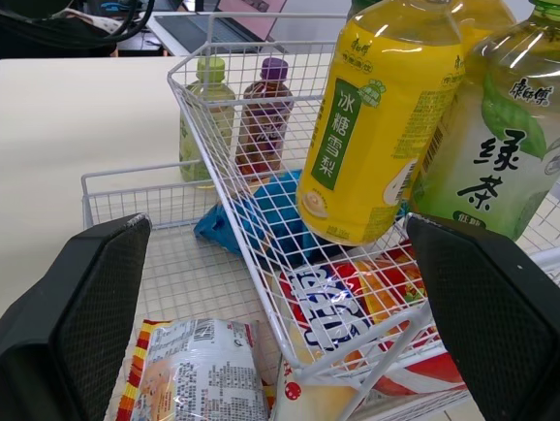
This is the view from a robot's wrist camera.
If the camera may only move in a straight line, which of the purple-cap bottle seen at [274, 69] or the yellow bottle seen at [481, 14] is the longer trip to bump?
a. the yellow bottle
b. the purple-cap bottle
b.

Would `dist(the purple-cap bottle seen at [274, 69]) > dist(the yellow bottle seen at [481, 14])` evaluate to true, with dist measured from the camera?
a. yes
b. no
a.

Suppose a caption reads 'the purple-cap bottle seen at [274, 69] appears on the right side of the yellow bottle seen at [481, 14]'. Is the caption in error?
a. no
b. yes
b.

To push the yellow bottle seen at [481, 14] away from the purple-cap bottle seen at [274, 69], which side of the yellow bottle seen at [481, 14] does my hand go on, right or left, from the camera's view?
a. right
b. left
b.

